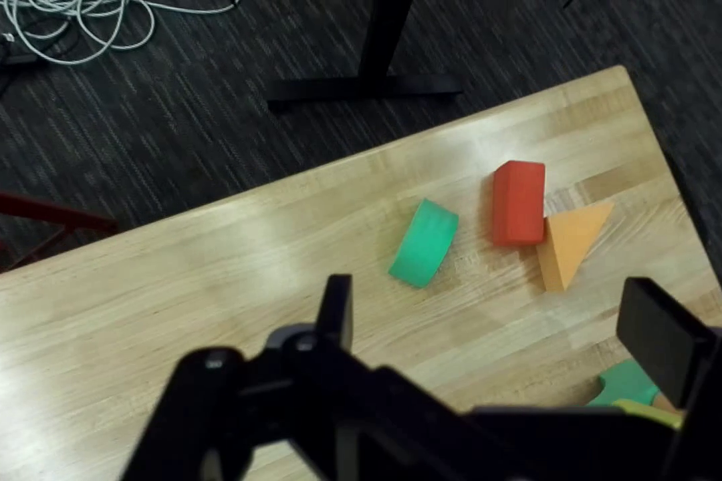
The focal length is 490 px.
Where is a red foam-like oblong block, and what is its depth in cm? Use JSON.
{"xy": [519, 204], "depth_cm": 45.4}
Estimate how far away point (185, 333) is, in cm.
42.9
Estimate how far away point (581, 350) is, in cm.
49.2
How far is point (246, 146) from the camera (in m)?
1.418
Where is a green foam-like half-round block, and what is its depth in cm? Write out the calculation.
Location: (425, 244)
Opposite edges: (406, 283), (443, 207)
Apparent size = √((443 - 406)² + (283 - 207)²) = 85 px
Real size ≈ 7.8 cm
Depth = focal length · real size / apparent size = 490 · 7.8 / 85 = 45.0 cm
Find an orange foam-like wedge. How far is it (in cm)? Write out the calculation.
Location: (574, 236)
Opposite edges: (546, 227), (589, 252)
Apparent size = √((589 - 546)² + (252 - 227)²) = 50 px
Real size ≈ 4.9 cm
Depth = focal length · real size / apparent size = 490 · 4.9 / 50 = 48.0 cm
